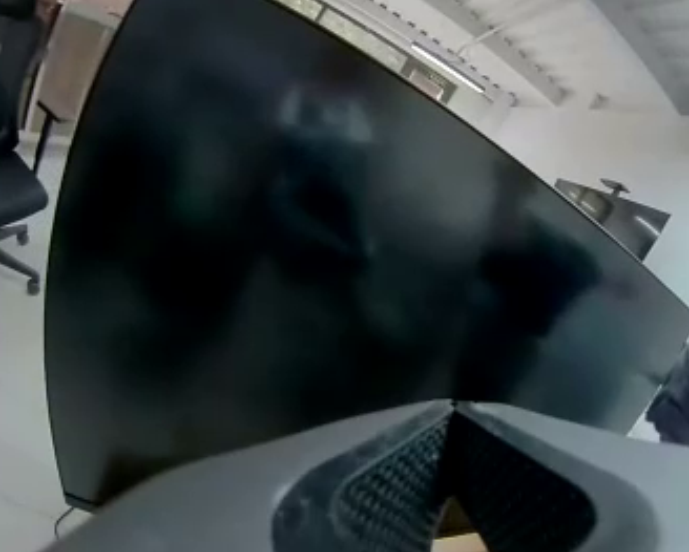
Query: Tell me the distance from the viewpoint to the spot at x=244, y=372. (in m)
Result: About 0.178 m.
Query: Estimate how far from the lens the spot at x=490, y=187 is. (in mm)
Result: It's 161 mm away.
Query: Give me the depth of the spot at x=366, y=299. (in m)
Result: 0.173 m or so.
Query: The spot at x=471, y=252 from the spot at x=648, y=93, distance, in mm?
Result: It's about 3478 mm.
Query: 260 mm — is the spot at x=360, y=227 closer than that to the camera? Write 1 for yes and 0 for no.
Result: 1
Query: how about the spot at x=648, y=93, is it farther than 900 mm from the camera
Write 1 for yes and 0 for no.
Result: 1
